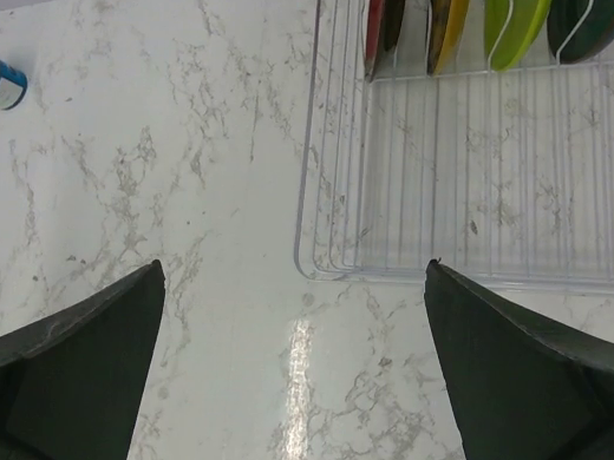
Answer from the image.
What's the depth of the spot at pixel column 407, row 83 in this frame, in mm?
Around 478 millimetres

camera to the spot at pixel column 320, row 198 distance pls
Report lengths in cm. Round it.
Around 49 centimetres

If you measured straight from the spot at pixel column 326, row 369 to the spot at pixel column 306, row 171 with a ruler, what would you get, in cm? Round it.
Around 20 centimetres

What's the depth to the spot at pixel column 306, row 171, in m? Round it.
Around 0.50 metres

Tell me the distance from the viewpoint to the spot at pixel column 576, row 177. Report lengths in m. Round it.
Around 0.41 metres

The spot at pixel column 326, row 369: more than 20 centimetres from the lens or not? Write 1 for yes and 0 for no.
1

